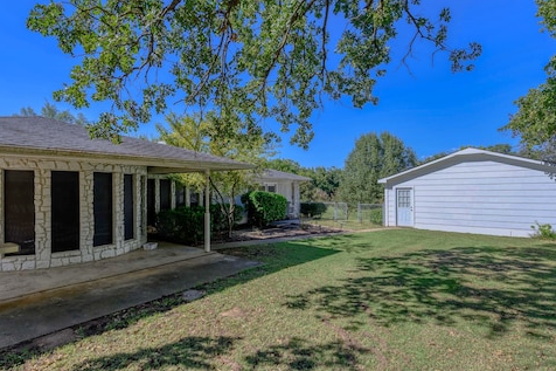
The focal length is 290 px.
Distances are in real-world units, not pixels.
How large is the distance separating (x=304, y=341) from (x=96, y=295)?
372 centimetres

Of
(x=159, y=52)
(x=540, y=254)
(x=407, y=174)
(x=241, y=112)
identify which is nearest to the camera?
(x=159, y=52)

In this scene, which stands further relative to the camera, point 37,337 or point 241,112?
point 241,112

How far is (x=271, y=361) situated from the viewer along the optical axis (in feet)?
10.4

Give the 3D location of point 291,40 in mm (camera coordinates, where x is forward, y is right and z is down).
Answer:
(6606, 233, -3211)

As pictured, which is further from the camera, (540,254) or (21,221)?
(540,254)

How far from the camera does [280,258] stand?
826 centimetres

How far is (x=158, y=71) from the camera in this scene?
532 centimetres

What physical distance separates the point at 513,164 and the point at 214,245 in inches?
515

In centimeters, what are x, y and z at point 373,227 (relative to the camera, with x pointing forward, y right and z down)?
(1599, 481, 223)

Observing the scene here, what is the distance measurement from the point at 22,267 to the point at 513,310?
934cm

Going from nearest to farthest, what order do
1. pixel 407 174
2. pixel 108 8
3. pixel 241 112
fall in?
pixel 108 8 → pixel 241 112 → pixel 407 174

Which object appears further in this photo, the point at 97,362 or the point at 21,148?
the point at 21,148

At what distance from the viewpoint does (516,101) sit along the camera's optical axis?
11983mm

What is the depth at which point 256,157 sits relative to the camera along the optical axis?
489 inches

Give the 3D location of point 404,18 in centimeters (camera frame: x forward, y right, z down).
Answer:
(669, 262, -355)

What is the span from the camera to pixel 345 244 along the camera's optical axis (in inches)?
429

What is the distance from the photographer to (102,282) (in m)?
5.39

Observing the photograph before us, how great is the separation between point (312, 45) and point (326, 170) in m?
35.2

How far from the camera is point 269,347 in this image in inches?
136

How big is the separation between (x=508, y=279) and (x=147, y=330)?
287 inches

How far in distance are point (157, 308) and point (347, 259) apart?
5.51 m

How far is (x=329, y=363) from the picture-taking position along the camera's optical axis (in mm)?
3215
